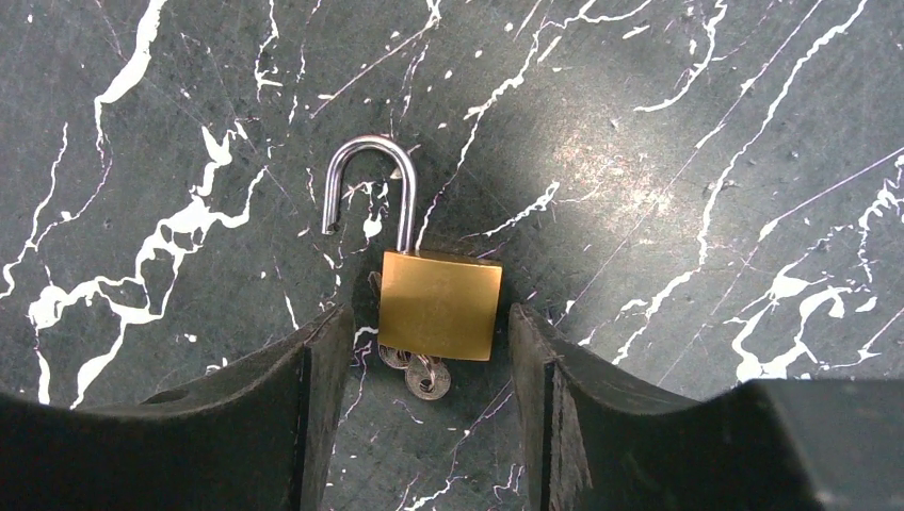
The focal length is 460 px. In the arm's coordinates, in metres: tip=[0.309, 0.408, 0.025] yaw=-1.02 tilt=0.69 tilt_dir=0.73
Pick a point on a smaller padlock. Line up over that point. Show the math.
Smaller padlock: at (440, 286)
Where the gripper would land: (428, 314)
Offset right in the image ~ 0.005 m
Offset up in the image ~ 0.011 m
Image right, in the arm's axes = (cos(yaw), sin(yaw)) = (cos(-1.02), sin(-1.02)) = (0.523, -0.852)
Image up, in the arm's axes = (-sin(yaw), cos(yaw)) = (0.852, 0.523)
Move = offset right * image right + offset up * image up = 0.005 * (0.523, -0.852) + 0.011 * (0.852, 0.523) = (0.012, 0.001) m
New position = tip + move = (0.309, 0.408) + (0.012, 0.001) = (0.321, 0.409) m
Length of the move = sqrt(0.012**2 + 0.001**2) = 0.012 m
Lined up already (within 0.02 m)? 0.012 < 0.02, so yes
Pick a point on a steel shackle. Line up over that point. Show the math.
Steel shackle: at (366, 143)
Where the gripper would land: (428, 314)
Offset right in the image ~ -0.020 m
Offset up in the image ~ 0.054 m
Image right, in the arm's axes = (cos(yaw), sin(yaw)) = (cos(-1.02), sin(-1.02)) = (0.523, -0.852)
Image up, in the arm's axes = (-sin(yaw), cos(yaw)) = (0.852, 0.523)
Move = offset right * image right + offset up * image up = -0.020 * (0.523, -0.852) + 0.054 * (0.852, 0.523) = (0.036, 0.045) m
New position = tip + move = (0.309, 0.408) + (0.036, 0.045) = (0.345, 0.453) m
Length of the move = sqrt(0.036**2 + 0.045**2) = 0.058 m
Lined up already (within 0.02 m)? 0.058 >= 0.02, so no
